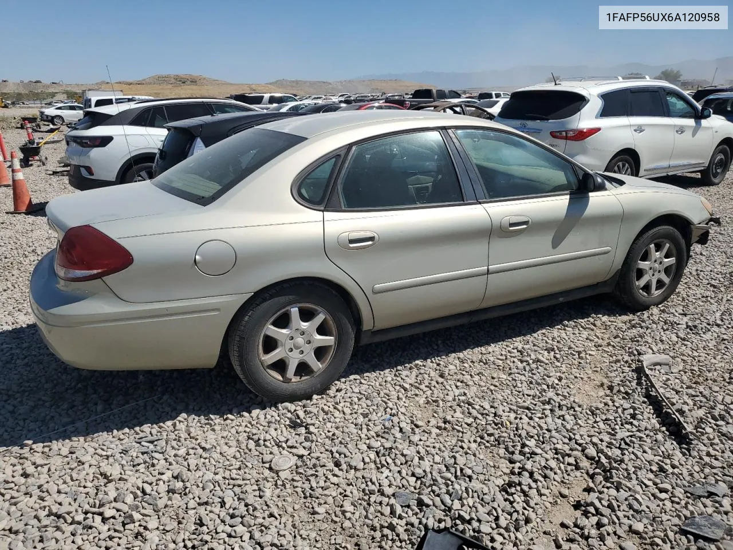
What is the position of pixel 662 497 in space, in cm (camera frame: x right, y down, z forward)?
(139, 104, 271)

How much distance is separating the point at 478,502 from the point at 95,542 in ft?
5.48

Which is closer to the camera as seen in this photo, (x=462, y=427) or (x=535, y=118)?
(x=462, y=427)

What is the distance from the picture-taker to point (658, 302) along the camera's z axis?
477 centimetres

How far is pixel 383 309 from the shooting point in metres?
3.53

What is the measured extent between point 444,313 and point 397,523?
1.55 metres

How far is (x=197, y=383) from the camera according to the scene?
368 cm

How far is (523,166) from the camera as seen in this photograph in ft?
13.3

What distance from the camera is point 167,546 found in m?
2.42

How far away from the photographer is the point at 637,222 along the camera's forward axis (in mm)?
4391

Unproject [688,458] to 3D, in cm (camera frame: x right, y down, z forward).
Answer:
(165, 94, 297)

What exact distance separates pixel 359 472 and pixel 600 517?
1.13 meters

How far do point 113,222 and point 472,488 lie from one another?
2.24 metres

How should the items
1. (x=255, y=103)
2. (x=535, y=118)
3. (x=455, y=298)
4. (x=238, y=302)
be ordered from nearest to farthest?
(x=238, y=302) → (x=455, y=298) → (x=535, y=118) → (x=255, y=103)

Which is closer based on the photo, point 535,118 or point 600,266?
point 600,266

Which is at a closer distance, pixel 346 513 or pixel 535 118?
pixel 346 513

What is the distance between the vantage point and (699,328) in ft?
14.6

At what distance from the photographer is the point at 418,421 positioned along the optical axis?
10.8 ft

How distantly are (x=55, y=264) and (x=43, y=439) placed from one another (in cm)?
94

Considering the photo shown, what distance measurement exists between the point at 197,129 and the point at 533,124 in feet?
15.0

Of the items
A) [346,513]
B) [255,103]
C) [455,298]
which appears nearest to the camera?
[346,513]

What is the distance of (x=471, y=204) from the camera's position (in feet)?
12.3

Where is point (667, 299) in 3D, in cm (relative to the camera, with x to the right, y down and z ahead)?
(254, 21, 488)
